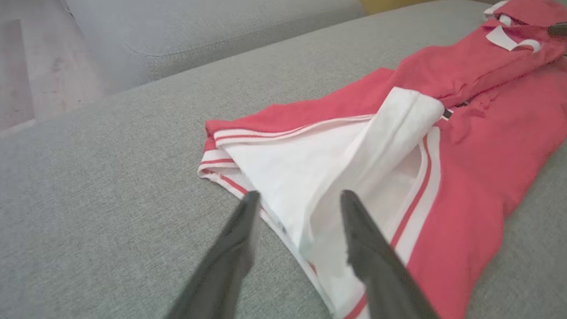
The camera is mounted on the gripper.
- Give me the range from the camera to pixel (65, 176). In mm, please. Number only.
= 203
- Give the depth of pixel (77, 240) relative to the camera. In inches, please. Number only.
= 6.4
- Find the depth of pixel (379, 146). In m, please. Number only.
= 0.153
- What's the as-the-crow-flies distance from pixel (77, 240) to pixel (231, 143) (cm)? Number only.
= 11.4
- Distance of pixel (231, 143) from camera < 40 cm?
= Yes.
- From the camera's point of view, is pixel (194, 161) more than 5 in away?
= Yes.
